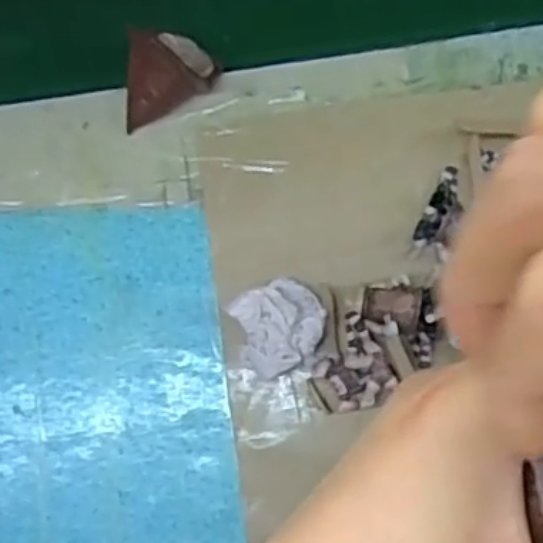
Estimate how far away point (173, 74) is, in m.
0.513
